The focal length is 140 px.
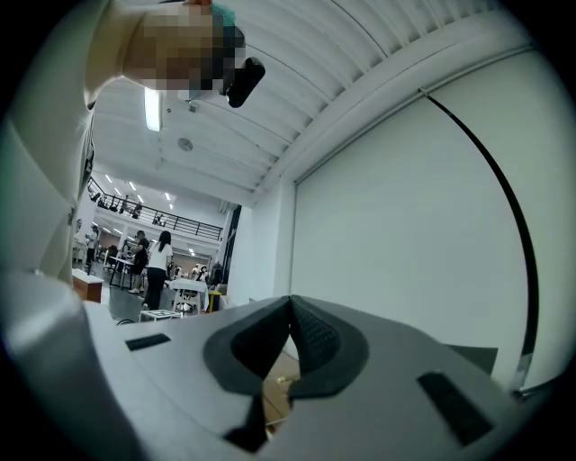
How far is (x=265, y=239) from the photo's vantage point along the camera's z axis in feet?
6.137

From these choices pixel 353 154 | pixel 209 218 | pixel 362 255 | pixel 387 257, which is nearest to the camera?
pixel 387 257

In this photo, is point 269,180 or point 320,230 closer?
point 320,230

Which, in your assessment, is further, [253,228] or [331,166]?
[253,228]

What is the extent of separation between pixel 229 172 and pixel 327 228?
6.895 ft

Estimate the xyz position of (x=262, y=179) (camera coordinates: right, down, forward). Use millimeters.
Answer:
(-522, -959, 2475)

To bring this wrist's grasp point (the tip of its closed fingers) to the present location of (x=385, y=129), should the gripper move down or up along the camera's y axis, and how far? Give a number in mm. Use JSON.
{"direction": "up", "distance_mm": 950}

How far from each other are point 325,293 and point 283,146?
1921 mm

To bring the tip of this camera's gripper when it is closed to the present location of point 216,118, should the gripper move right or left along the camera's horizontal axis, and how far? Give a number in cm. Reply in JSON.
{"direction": "left", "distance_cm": 93.5}

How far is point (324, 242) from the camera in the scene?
1233mm

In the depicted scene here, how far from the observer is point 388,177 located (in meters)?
0.840

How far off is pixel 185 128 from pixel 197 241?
25.277 ft

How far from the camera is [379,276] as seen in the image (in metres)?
0.752

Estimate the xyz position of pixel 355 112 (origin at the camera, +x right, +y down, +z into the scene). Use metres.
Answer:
(0.618, -1.116, 0.973)

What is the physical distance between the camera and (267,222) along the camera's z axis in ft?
6.376

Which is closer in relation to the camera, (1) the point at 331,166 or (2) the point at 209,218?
(1) the point at 331,166

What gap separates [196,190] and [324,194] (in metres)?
2.489

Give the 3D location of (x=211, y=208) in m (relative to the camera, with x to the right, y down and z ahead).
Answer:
(-5.100, -1.393, 8.044)

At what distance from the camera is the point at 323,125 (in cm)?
124.6

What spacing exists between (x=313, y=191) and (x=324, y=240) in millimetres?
658

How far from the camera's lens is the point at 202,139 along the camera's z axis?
1.608 m

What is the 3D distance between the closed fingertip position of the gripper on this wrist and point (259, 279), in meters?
1.747

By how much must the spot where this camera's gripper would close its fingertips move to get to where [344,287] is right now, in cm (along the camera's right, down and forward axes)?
(41.7, 38.3, 83.3)

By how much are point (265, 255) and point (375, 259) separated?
4.156ft

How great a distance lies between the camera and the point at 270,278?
1.465 meters

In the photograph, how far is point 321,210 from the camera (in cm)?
137.7

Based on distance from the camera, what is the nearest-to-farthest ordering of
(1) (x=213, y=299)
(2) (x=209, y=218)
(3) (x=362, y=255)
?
(3) (x=362, y=255)
(1) (x=213, y=299)
(2) (x=209, y=218)
